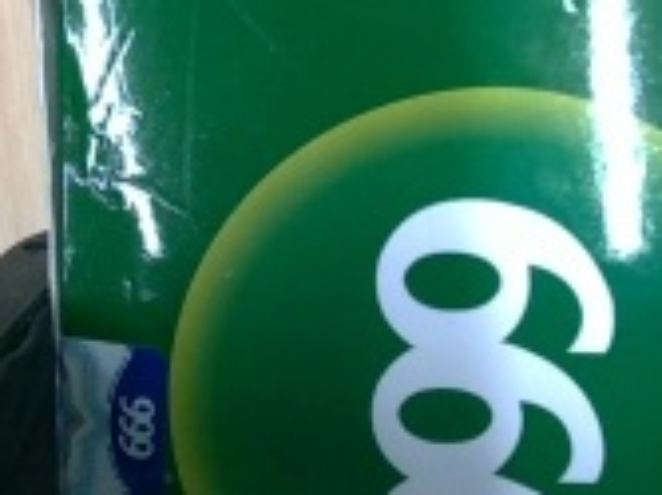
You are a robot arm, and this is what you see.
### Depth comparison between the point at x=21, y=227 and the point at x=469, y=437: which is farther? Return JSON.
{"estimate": "point at x=21, y=227"}

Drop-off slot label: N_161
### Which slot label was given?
N_161

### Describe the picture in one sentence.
A close-up of a shiny green package, turned sideways, with large white digits inside a yellow-green ring and a small blue 999 logo near its left edge.

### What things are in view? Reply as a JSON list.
["glossy green package", "dark object at the left edge", "light brown surface"]

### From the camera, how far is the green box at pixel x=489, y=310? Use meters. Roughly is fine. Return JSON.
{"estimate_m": 0.07}

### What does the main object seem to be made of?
It seems to be made of glossy printed cardboard.

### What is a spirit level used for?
It is used to check whether a surface is level or upright.

